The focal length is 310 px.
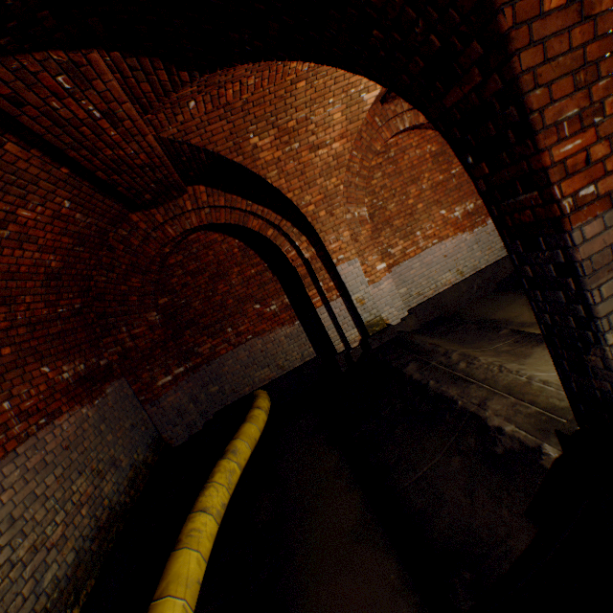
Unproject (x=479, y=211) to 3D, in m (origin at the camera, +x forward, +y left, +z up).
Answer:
(7.31, -4.12, 2.27)

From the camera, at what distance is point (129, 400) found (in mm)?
5566

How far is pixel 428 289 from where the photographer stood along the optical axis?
7.23 meters

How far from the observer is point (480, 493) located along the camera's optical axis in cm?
276

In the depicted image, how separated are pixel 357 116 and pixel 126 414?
6347 mm

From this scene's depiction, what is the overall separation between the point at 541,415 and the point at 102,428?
18.1 ft

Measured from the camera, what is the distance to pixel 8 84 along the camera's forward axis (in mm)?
2104

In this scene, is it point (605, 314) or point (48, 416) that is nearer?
point (605, 314)

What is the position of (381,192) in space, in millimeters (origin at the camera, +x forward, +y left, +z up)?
(6824, -1674, 2527)

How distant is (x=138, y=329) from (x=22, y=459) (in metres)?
2.93

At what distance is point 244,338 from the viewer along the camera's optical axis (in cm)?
682

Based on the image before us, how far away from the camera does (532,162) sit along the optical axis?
5.42 ft

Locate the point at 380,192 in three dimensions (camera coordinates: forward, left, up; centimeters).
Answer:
(682, -165, 253)

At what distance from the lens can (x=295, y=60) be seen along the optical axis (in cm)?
231

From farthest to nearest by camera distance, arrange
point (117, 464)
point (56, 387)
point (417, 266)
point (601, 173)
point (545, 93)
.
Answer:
point (417, 266) > point (117, 464) > point (56, 387) > point (601, 173) > point (545, 93)

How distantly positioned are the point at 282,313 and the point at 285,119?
3.81 meters

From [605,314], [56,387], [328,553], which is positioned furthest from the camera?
[56,387]

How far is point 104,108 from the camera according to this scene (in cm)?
273

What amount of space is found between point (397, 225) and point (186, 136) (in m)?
4.72

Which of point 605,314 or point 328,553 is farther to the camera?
point 328,553

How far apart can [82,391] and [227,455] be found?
7.59 ft

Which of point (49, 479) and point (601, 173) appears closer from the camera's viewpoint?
point (601, 173)

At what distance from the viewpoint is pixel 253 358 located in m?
6.89
